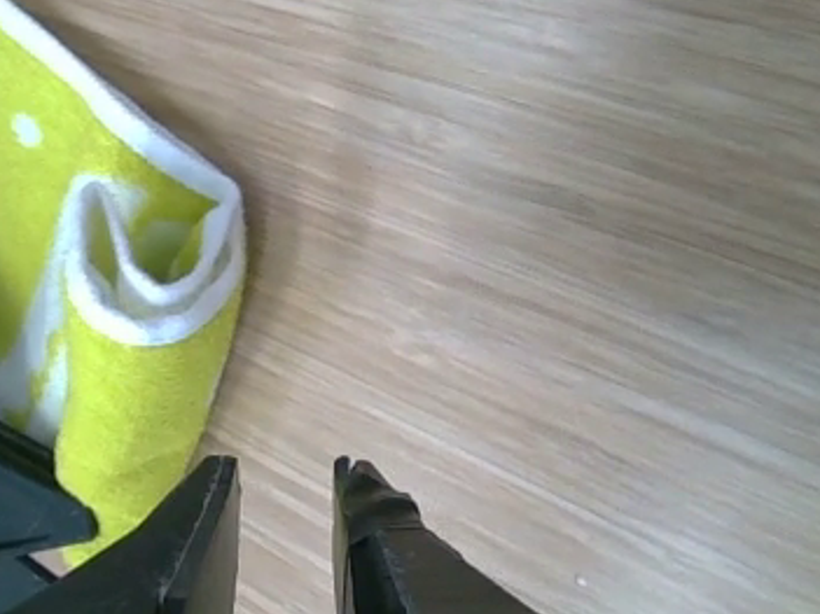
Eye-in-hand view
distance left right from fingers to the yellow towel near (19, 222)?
7.7 centimeters to the left.

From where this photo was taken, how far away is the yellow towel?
25.8 centimeters.

